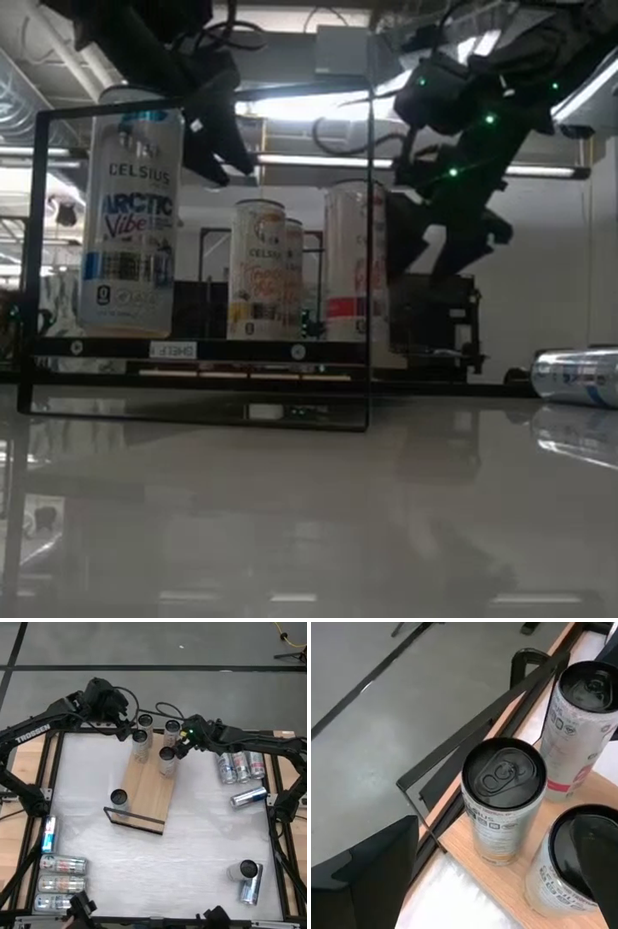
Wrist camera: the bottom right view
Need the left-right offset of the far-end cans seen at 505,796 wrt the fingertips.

Right by 1.2cm

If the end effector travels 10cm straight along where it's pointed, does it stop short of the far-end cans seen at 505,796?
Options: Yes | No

No

